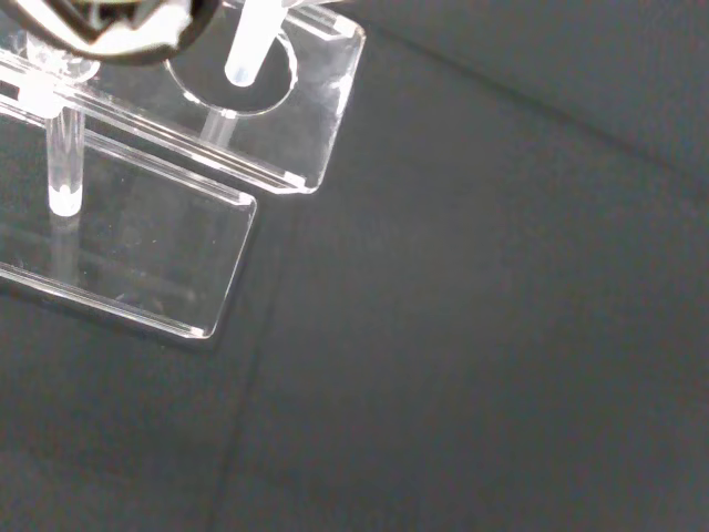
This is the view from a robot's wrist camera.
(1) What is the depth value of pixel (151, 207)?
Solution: It's 40.0 cm away.
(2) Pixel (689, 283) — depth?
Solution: Pixel (689, 283) sits about 55.9 cm away.
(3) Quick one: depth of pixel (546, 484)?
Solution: About 44.6 cm.
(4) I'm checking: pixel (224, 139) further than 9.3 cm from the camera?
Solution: Yes.
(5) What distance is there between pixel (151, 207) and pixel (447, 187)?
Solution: It comes to 21.0 cm.
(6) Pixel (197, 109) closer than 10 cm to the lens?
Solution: No.
